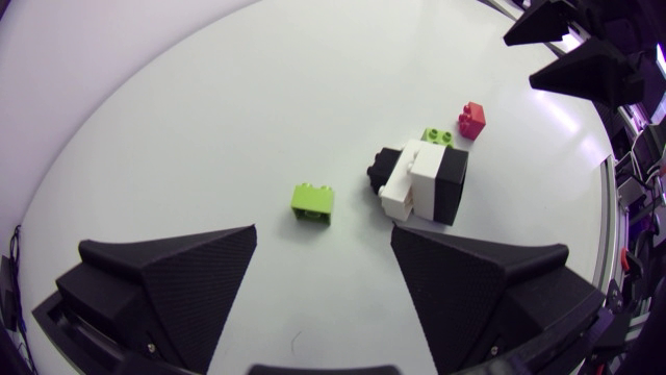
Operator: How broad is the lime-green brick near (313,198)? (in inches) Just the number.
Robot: 1.2
